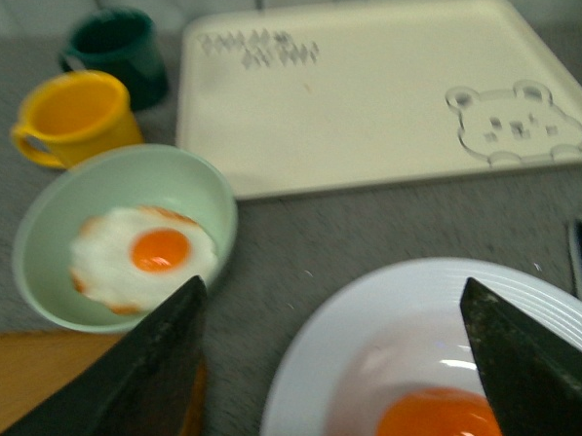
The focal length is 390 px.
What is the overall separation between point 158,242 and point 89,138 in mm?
102

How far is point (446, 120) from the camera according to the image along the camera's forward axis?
1.211 ft

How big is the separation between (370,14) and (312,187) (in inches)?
10.85

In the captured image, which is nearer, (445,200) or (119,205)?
(119,205)

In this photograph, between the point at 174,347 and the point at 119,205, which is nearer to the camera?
the point at 174,347

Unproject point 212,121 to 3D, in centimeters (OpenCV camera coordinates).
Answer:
(-7.5, -9.2, 37.0)

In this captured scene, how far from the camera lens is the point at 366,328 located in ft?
0.761

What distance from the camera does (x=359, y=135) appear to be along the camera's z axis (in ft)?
1.172

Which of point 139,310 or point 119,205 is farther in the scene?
point 119,205

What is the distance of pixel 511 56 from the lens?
1.400ft

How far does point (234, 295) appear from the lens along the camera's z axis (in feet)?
0.896

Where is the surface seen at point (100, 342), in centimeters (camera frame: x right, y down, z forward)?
(-12.0, 7.8, 24.3)

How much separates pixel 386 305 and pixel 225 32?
37.0cm

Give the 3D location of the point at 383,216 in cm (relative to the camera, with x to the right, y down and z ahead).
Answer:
(7.4, -0.1, 31.1)

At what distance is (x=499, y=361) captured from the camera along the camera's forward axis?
0.272 feet

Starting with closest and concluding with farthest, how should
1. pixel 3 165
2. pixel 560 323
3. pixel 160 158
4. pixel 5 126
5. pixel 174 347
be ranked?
pixel 174 347, pixel 560 323, pixel 160 158, pixel 3 165, pixel 5 126

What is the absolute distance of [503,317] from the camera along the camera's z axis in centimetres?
8.2

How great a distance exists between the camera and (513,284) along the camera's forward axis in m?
0.238

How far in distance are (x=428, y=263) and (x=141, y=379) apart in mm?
213

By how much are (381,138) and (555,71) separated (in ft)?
0.720

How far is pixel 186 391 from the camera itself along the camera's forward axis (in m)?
0.091

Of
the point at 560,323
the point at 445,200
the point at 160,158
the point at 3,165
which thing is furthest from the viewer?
the point at 3,165

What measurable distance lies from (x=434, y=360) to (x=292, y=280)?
105mm
